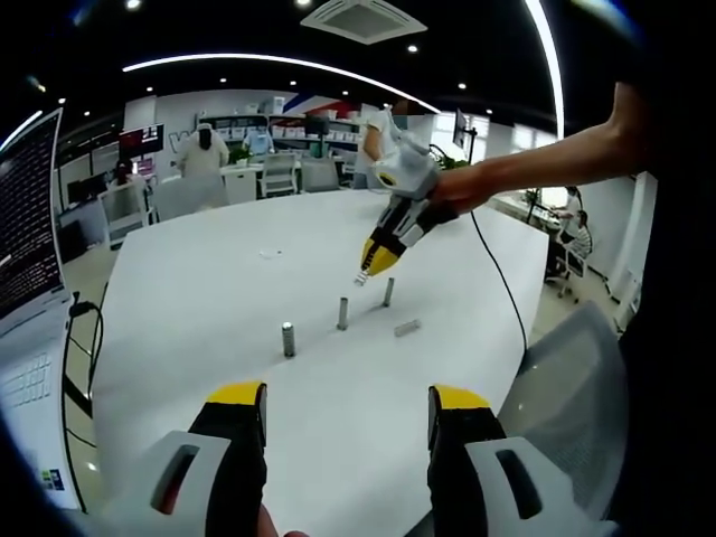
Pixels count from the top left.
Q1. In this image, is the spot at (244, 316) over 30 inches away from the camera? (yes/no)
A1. No.

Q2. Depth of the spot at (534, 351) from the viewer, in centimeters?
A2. ~33.5 centimeters.

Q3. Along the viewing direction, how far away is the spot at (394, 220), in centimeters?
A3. ~33.6 centimeters.

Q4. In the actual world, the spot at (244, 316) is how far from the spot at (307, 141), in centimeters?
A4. ~591.8 centimeters.

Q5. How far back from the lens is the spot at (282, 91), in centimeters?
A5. ~433.2 centimeters.

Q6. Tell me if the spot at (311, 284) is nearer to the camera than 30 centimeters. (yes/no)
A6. No.

